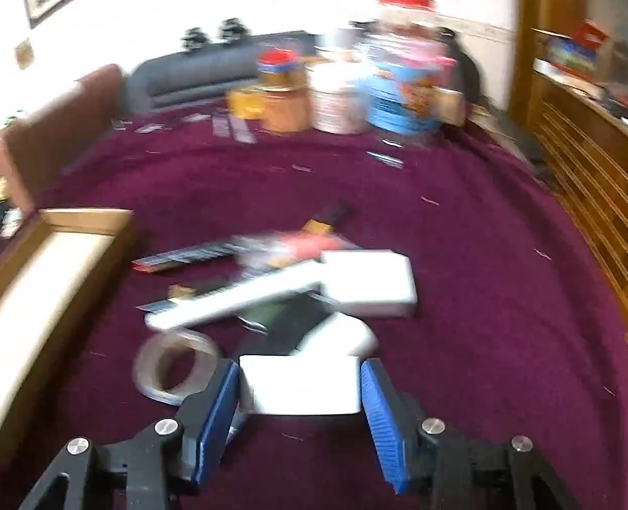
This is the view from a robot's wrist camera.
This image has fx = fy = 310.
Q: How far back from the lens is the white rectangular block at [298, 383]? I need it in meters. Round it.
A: 0.10 meters.
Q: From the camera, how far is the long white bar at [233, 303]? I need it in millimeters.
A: 220 millimeters.
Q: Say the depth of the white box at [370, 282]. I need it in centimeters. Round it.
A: 22 centimeters.
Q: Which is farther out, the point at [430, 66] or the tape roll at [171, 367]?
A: The point at [430, 66].
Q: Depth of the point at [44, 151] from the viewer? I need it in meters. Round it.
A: 0.99 meters.
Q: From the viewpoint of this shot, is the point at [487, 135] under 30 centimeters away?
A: No.
